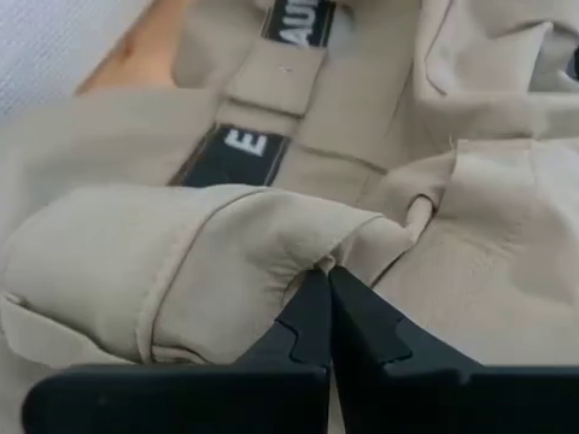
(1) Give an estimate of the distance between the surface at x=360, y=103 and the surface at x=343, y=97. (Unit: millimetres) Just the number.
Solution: 11
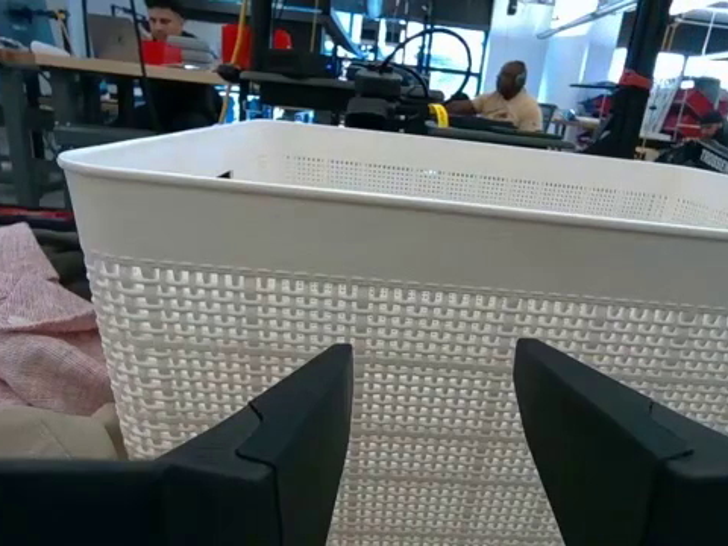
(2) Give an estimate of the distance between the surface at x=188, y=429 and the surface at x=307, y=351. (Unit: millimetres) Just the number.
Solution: 51
